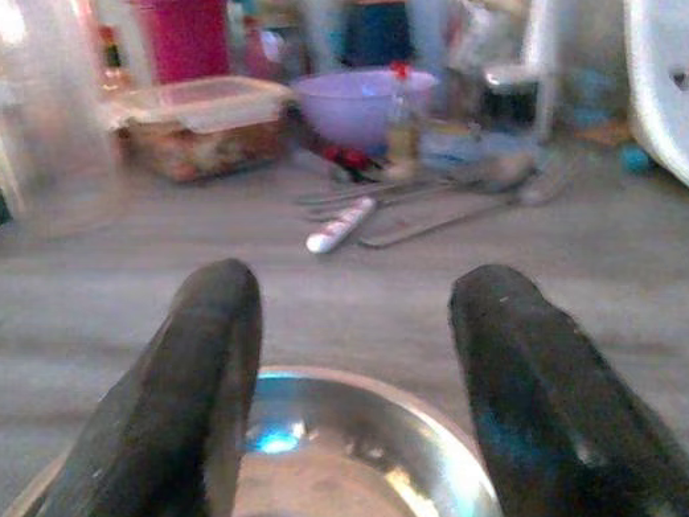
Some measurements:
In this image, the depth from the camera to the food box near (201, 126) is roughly 42 centimetres.
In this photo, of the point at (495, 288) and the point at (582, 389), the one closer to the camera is the point at (582, 389).
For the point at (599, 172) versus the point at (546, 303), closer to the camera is the point at (546, 303).
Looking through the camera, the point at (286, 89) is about 47 centimetres away.
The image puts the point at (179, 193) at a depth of 44 centimetres.
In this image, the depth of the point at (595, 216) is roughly 35 centimetres.
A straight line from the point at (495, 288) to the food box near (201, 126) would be 38 centimetres long.
